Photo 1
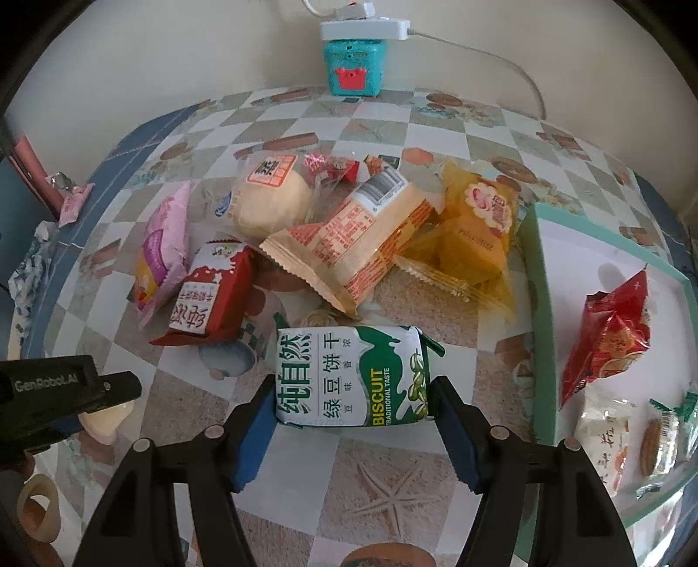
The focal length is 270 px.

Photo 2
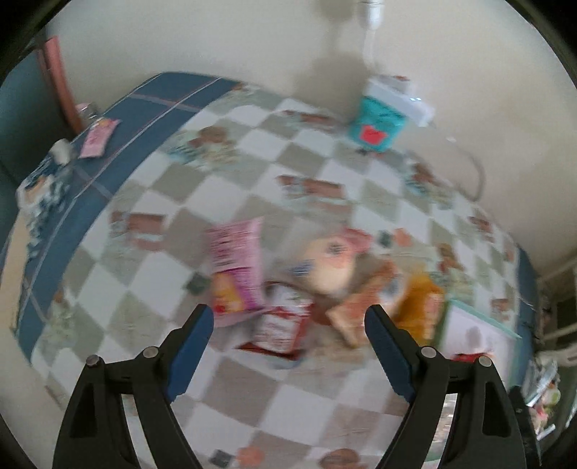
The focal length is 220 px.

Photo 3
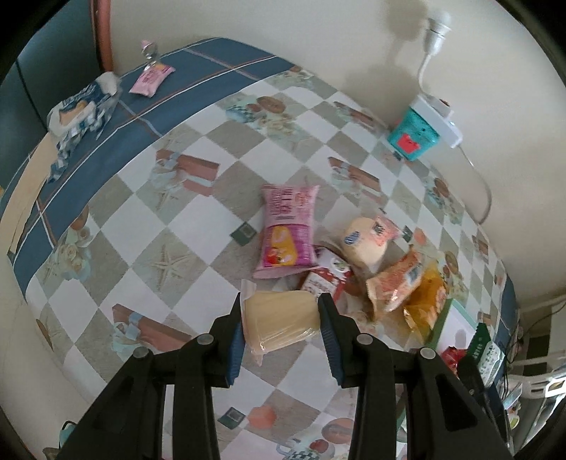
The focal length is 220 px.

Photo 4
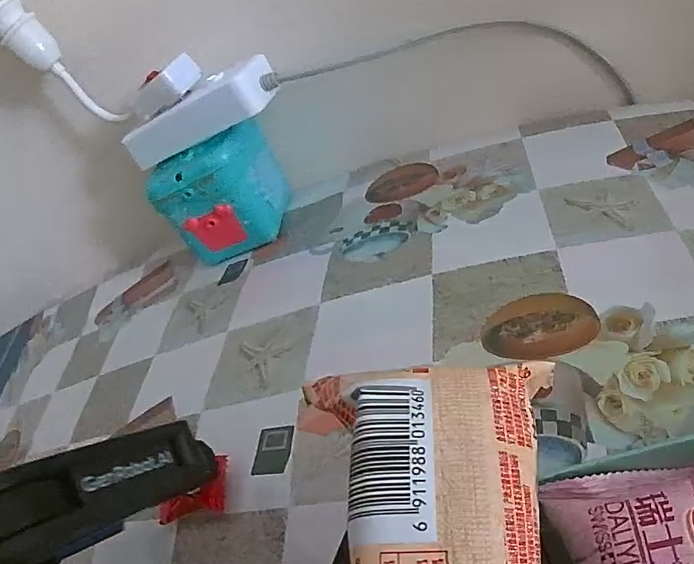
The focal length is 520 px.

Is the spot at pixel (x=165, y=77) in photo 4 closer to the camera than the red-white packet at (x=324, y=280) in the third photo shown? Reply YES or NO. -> NO
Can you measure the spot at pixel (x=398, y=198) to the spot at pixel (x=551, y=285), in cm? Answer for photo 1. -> 12.3cm
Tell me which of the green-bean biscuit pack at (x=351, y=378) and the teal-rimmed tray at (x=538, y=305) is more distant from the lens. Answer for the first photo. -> The teal-rimmed tray
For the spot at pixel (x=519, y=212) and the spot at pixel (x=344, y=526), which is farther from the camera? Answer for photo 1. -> The spot at pixel (x=519, y=212)
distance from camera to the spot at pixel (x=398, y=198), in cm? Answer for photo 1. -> 14.1cm
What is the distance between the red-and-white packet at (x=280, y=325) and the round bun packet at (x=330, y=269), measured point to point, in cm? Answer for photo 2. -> 7.0cm
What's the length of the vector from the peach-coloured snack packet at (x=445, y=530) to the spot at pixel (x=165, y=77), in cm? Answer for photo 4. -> 32.0cm
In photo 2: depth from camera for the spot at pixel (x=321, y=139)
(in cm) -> 34.0cm
